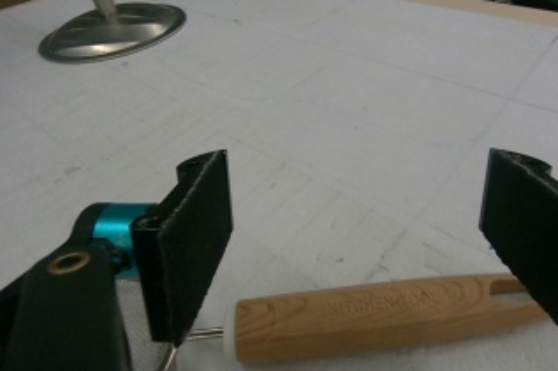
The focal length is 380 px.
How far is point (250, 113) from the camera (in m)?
0.261
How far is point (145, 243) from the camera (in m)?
0.065
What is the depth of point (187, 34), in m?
0.381
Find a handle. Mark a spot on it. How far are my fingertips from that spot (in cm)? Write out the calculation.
Where the fingertips would meet: at (346, 181), depth: about 11.2 cm
Handle: at (382, 313), depth: about 12.9 cm
Ahead = object depth - fingertip depth = 12.9 - 11.2 = 1.7 cm
Right of the fingertips: about 1.4 cm
Down from the fingertips: about 4.6 cm
Total distance = sqrt(ahead^2 + right^2 + down^2) = sqrt(1.7^2 + 1.4^2 + 4.6^2) = 5.1 cm
